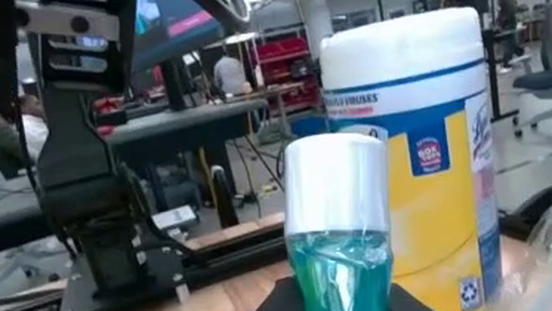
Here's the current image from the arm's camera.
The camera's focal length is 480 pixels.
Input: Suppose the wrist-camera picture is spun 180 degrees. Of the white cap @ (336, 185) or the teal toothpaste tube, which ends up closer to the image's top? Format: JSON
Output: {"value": "the teal toothpaste tube"}
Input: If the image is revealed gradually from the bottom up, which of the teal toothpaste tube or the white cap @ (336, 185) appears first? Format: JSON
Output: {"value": "the teal toothpaste tube"}
